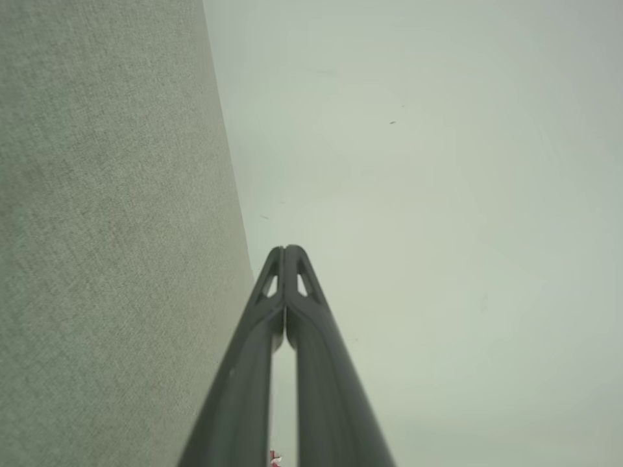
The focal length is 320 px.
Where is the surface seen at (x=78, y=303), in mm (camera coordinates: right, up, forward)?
(-130, -39, 162)

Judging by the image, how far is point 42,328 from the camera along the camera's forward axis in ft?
0.463

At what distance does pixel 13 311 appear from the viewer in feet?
0.416

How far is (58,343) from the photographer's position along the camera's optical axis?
149 millimetres

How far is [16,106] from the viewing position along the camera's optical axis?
0.432 ft

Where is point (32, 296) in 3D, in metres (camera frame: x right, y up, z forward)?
(-0.135, -0.030, 0.137)

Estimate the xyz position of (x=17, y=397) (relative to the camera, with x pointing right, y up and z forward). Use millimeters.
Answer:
(-134, -75, 125)

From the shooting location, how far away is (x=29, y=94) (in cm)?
13.8

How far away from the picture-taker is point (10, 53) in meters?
0.130

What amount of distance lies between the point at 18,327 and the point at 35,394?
3.5 cm

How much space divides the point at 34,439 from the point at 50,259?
0.088 meters

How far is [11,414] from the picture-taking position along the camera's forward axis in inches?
4.76

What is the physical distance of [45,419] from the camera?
137 millimetres

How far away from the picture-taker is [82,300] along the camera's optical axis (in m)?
0.164
